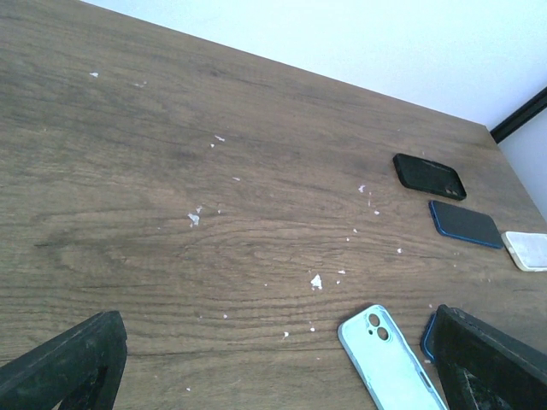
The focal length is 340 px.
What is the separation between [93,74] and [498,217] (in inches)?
29.24

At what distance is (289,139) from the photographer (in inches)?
20.90

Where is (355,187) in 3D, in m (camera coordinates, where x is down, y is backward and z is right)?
(-0.032, -0.531, 0.124)

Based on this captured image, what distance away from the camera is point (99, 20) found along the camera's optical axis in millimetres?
507

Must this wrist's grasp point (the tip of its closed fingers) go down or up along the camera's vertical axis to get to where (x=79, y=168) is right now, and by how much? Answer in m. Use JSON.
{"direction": "up", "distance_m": 0.078}

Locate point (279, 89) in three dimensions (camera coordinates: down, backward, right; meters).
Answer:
(-0.211, -0.595, 0.005)

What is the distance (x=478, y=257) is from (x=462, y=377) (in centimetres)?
56.2

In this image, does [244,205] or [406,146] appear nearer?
[244,205]

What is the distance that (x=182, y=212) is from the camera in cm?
38.4

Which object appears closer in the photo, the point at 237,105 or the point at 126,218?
the point at 126,218

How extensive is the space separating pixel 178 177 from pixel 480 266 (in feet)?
1.633

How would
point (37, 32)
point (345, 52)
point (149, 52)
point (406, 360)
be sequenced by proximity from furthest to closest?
1. point (345, 52)
2. point (149, 52)
3. point (37, 32)
4. point (406, 360)

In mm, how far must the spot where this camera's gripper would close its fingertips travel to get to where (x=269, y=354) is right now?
267

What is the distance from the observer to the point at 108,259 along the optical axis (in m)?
0.324

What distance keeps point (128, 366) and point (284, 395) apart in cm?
14.6

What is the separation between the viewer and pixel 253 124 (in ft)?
1.694

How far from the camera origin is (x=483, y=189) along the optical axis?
0.691 meters

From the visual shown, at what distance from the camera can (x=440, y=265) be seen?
0.511 meters

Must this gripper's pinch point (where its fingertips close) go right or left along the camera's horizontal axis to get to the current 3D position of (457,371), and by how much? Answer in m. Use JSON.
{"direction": "right", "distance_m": 0.044}

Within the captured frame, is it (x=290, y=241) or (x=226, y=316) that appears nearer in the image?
(x=226, y=316)

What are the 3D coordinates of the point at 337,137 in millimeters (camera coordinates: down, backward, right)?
(-124, -585, 105)

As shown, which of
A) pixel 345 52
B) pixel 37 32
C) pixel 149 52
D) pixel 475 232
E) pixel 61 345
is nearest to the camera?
pixel 61 345

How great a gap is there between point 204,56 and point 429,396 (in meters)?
0.586

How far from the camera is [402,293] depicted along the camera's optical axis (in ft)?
1.479

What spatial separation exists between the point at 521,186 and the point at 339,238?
0.581 m

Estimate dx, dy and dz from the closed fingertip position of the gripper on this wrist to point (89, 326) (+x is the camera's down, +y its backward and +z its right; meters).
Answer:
(-0.006, 0.015, -0.046)

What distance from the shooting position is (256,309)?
0.357 metres
